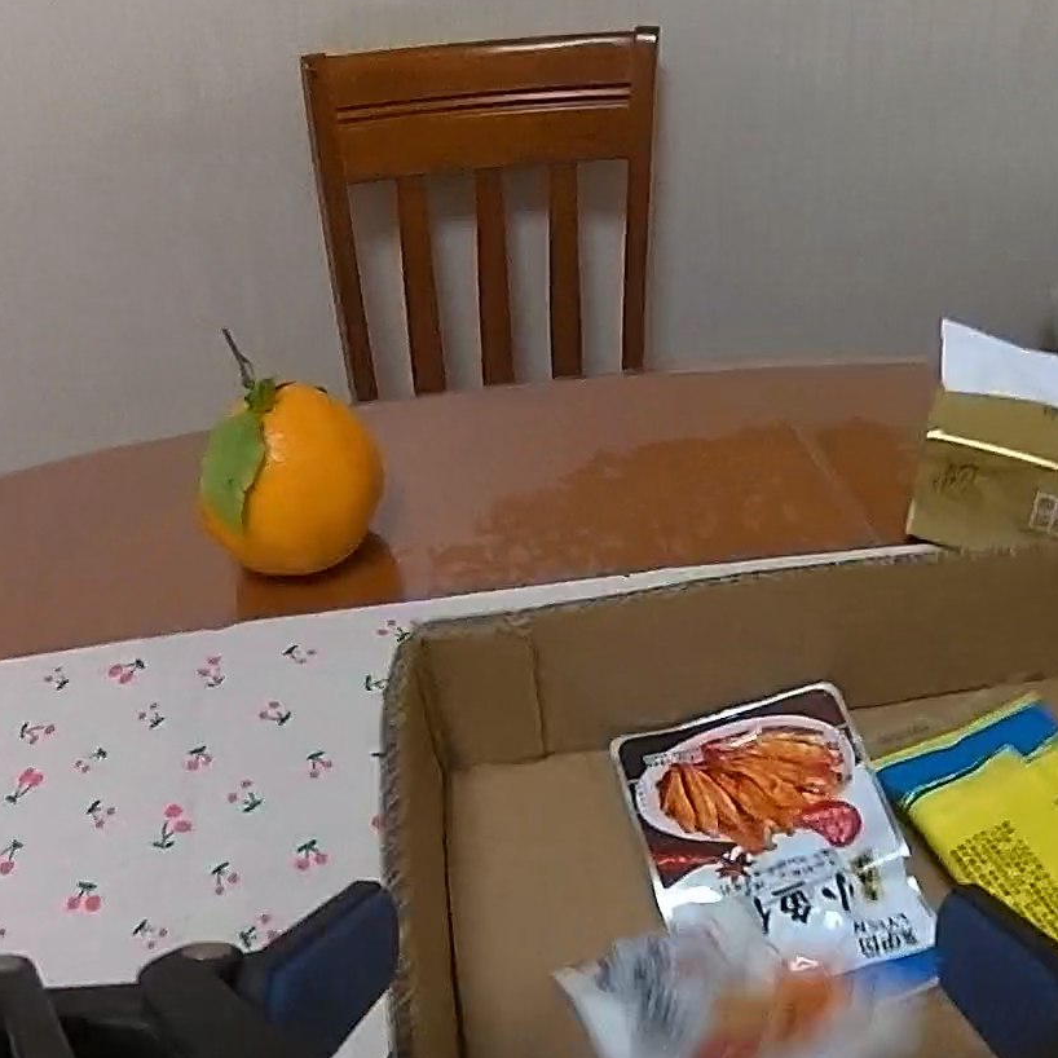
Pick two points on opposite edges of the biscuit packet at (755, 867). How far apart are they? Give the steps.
Real span ≈ 7.4 cm
Edges: (655, 898), (895, 824)
Span in pixels = sqrt((895 - 655)^2 + (898 - 824)^2) = 251 px
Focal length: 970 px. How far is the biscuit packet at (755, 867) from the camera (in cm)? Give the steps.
Distance = focal length * real span / span in pixels = 970 * 7.4 / 251 = 28.6 cm
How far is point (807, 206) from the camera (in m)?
1.096
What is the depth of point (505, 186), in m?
0.967
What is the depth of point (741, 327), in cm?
119.9
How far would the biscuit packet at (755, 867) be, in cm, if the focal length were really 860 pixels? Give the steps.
Distance = focal length * real span / span in pixels = 860 * 7.4 / 251 = 25.4 cm
